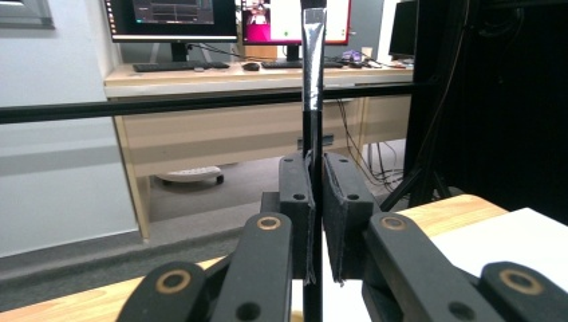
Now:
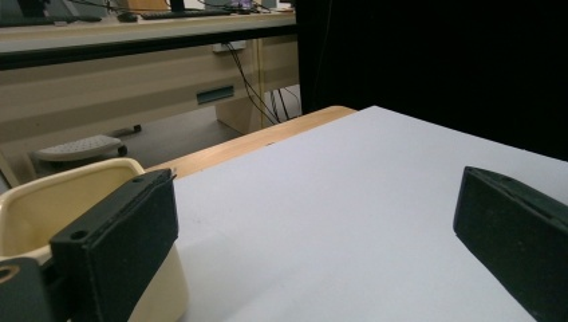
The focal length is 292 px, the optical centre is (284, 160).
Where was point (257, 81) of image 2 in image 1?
[358, 132]
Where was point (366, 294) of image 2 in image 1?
out of view
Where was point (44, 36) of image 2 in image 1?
[186, 81]
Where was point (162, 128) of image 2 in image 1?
[257, 162]
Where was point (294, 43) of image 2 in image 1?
[404, 100]
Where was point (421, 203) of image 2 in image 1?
out of view
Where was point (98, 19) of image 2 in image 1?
[226, 66]
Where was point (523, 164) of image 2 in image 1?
out of view
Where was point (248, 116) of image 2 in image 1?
hidden
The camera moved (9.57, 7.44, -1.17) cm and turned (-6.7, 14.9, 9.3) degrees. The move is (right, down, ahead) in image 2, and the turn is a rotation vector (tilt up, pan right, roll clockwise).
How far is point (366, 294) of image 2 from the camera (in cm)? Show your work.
In image 1: out of view, so can't triangulate
Depth ≈ 23.7 cm
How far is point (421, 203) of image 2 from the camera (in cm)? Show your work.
In image 1: out of view, so can't triangulate
Depth ≈ 33.7 cm
